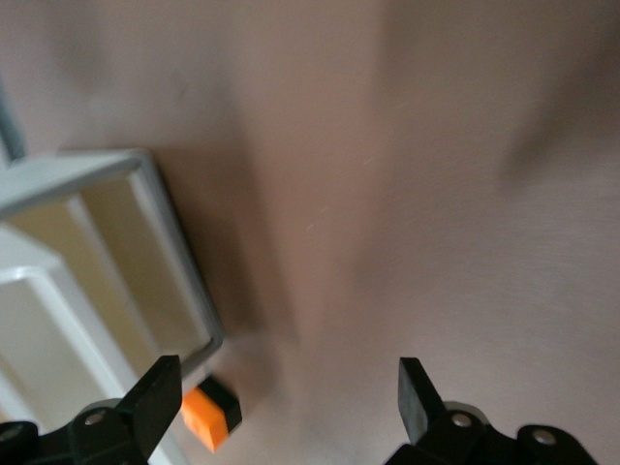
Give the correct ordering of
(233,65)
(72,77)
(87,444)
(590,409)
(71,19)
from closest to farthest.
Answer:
1. (87,444)
2. (590,409)
3. (233,65)
4. (71,19)
5. (72,77)

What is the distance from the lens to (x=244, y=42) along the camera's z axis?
0.26 meters

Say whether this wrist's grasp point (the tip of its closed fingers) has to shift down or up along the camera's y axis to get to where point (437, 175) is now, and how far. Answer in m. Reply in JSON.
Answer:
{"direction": "up", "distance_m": 0.097}

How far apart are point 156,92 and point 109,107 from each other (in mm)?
110

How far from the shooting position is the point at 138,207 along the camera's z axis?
0.43 meters

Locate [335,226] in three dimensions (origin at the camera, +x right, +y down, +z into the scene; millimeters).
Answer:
(17, -8, 285)

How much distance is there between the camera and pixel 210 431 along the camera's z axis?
1.886 ft

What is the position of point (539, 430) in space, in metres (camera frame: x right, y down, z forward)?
(0.060, 0.051, 0.099)

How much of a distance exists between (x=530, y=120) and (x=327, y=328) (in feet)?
0.80

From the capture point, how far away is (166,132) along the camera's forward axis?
378 millimetres

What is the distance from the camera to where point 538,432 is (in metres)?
0.10

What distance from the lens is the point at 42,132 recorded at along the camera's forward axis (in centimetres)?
61.8

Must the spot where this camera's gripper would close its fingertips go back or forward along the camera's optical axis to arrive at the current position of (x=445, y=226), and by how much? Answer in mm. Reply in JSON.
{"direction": "forward", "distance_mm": 61}

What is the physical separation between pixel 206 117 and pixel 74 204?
165 mm

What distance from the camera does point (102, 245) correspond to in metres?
0.39

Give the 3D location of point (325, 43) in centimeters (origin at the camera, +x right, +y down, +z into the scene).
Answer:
(0.8, -11.4, 22.1)

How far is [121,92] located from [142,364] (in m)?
0.31

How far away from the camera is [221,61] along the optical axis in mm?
283

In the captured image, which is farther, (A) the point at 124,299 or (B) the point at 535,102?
(A) the point at 124,299

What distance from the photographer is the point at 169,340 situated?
0.48m

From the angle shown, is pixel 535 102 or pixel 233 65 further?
pixel 233 65

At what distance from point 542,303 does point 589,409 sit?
73 mm

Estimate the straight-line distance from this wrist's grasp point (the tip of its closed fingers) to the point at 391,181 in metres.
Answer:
0.13

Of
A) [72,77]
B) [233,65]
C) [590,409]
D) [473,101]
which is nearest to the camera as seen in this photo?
[473,101]

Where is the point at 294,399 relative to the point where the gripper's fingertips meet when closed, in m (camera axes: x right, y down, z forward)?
(-0.014, 0.142, 0.305)

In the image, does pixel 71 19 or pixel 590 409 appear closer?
pixel 590 409

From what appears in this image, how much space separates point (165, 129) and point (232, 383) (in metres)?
0.40
